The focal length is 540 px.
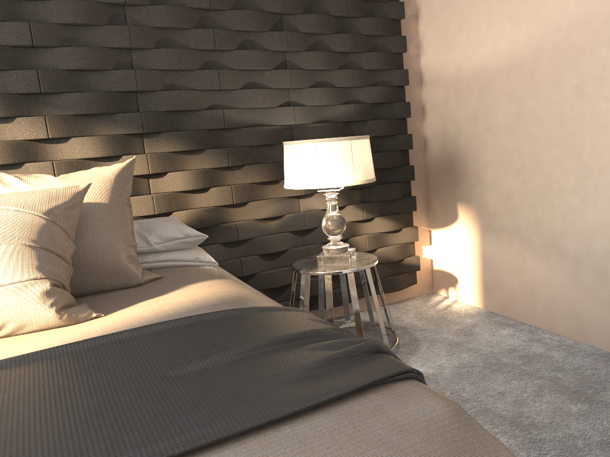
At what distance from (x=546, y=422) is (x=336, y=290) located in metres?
1.53

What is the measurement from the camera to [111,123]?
8.64 feet

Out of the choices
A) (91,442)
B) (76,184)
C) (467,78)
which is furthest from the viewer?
(467,78)

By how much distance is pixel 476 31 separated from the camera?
2.91 metres

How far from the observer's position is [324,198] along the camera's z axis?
313cm

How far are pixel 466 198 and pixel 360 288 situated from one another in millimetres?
863

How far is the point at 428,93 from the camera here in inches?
133

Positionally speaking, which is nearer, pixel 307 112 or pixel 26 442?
pixel 26 442

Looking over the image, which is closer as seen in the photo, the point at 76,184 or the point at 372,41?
the point at 76,184

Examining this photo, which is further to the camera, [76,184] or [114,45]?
[114,45]

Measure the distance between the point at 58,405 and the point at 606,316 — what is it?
2.31 m

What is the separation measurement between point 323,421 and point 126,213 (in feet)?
4.55

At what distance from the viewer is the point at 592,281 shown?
2.45 m

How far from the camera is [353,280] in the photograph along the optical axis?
259 cm

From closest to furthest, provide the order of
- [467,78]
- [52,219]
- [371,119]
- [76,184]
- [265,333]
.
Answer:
[265,333] → [52,219] → [76,184] → [467,78] → [371,119]

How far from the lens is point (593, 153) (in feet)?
7.69

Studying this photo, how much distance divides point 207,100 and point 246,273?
934 mm

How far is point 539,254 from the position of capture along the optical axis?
2.73m

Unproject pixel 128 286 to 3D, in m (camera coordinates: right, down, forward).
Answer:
(-0.63, 0.21, 2.01)

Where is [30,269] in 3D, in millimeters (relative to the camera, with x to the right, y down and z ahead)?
(-766, 114, 1598)

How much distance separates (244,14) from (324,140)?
0.88 m

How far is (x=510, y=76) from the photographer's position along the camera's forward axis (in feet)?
8.96

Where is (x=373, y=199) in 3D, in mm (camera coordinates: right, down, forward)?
(426, -181, 3296)
